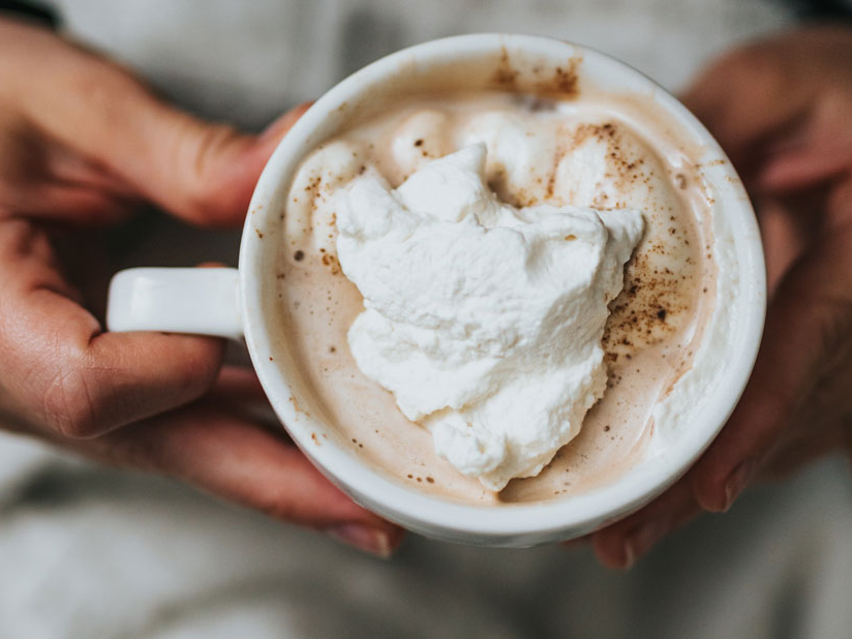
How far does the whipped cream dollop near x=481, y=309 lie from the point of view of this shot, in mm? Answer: Somewhere near 180 mm.
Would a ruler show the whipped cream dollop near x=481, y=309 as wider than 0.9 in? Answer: yes
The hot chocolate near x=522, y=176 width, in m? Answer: Around 0.082 m, I'd say.
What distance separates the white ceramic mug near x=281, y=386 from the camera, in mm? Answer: About 188 mm.
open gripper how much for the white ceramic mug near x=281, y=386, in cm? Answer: Probably around 9.2 cm.
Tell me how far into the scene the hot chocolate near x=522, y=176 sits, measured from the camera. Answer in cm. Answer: Around 20.2 cm.
